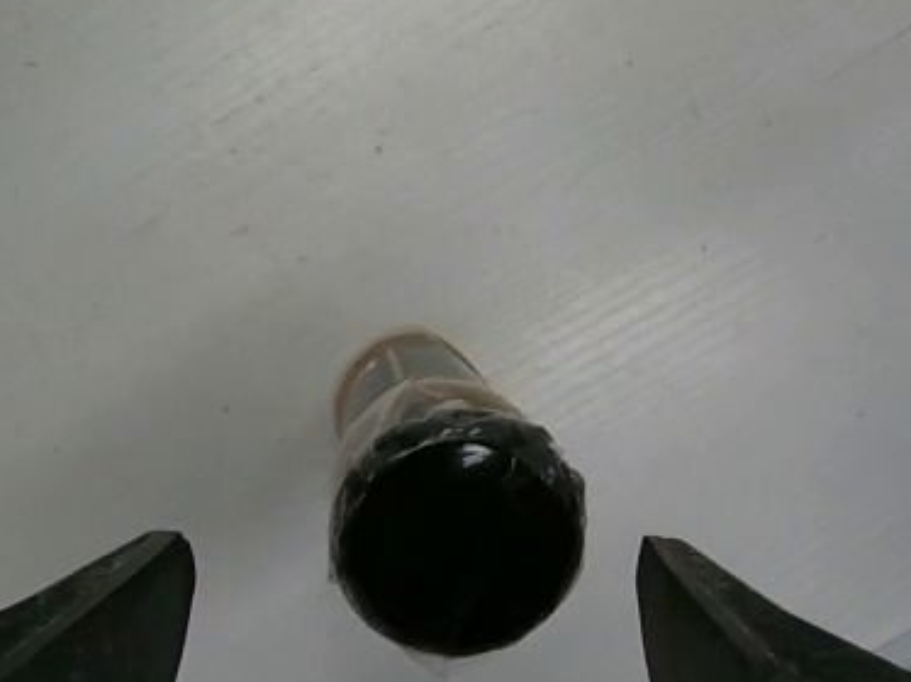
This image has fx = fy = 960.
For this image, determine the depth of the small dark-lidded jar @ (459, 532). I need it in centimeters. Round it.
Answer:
15 centimetres from the camera.
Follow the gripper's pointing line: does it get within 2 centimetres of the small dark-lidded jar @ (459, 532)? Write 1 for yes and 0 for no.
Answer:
1
